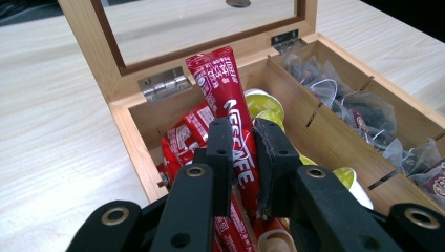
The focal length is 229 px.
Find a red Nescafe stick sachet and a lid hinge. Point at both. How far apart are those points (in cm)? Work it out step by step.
Red Nescafe stick sachet: pixel (231, 100), depth ≈ 11.1 cm
Lid hinge: pixel (163, 85), depth ≈ 18.9 cm
Difference across the image ≈ 5.7 cm
Depth difference = 18.9 - 11.1 = 7.8 cm
Total distance = √(difference across the image² + depth difference²) = √(5.7² + 7.8²) = 9.7 cm
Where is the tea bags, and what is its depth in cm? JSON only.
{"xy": [358, 110], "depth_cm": 20.3}
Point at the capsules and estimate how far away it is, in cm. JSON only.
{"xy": [263, 102], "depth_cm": 21.3}
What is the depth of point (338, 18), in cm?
43.0
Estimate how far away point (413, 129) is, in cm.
19.5
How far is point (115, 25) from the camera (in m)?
0.169
